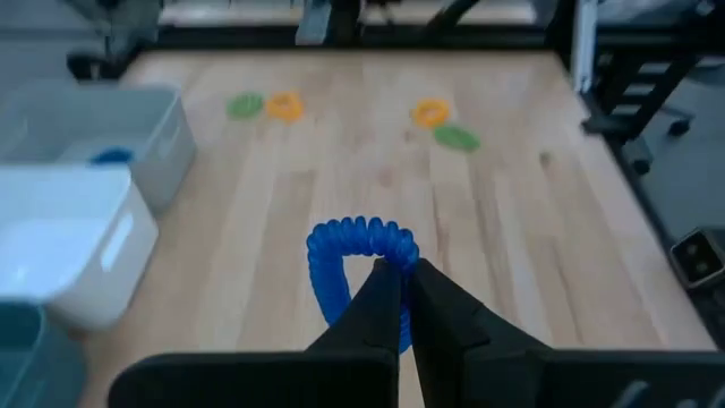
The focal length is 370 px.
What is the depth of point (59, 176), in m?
0.352
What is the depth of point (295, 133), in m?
0.496
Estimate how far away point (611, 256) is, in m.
0.369
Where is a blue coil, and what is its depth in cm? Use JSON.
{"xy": [341, 238], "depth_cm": 10.5}
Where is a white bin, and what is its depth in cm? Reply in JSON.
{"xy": [79, 231], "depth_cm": 39.4}
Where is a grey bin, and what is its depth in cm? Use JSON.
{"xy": [41, 356], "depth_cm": 25.3}
